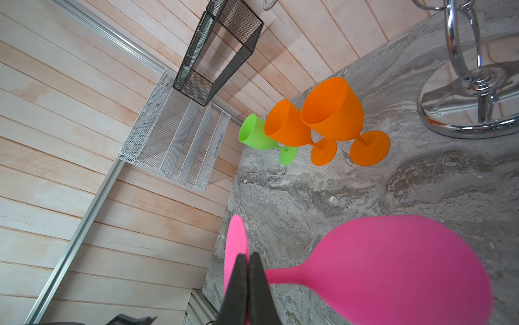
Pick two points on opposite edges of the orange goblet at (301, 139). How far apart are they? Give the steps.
True size ≈ 18.5 cm
Endpoints: (270, 112), (328, 162)
Size in the image = √((328 - 270)² + (162 - 112)²) = 77 px
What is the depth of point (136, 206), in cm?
66.7
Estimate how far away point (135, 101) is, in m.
0.714
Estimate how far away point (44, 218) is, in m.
0.530
